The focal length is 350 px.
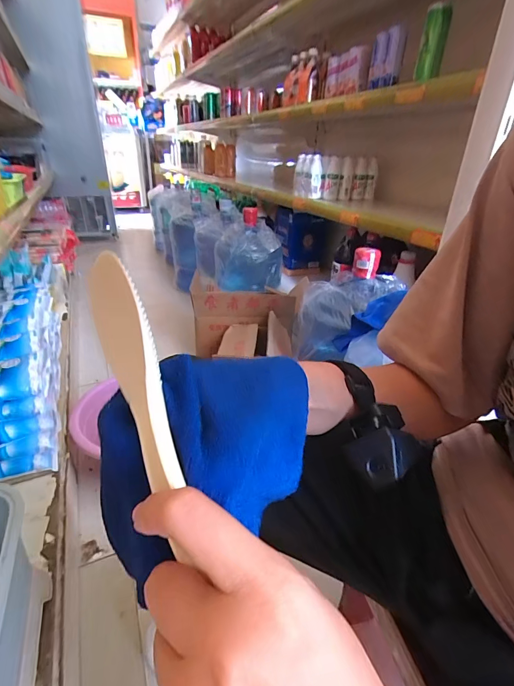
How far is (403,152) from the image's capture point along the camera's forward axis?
1334mm

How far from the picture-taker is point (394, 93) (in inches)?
32.92

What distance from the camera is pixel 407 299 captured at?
0.32 meters

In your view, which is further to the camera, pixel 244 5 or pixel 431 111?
pixel 244 5

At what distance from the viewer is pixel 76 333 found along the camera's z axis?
167.3cm

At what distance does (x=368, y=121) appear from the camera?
1277mm

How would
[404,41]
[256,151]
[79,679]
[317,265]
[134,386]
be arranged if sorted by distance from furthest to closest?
[256,151] > [317,265] > [404,41] > [79,679] > [134,386]

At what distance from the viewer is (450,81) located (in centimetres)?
78.2

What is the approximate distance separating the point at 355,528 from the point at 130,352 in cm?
26.8

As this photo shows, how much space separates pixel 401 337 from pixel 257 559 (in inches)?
9.84

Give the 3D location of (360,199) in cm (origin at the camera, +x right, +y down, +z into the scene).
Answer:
(40.5, -56.2, 135.1)

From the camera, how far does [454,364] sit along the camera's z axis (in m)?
0.28

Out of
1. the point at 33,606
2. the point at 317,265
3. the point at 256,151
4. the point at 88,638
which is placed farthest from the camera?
the point at 256,151

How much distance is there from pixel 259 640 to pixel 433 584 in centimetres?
27.4

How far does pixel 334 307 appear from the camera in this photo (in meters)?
0.80

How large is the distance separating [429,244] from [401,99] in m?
0.35

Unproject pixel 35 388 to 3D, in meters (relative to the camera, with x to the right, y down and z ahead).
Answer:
(-0.393, 0.080, 0.614)

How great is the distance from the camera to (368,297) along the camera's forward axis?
76.7 cm

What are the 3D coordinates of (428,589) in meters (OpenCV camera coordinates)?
(0.144, 0.207, 0.291)

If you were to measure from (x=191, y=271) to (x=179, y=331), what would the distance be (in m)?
0.54

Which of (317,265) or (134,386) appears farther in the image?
(317,265)

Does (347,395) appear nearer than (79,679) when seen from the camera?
Yes

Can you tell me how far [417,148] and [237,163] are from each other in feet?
4.96
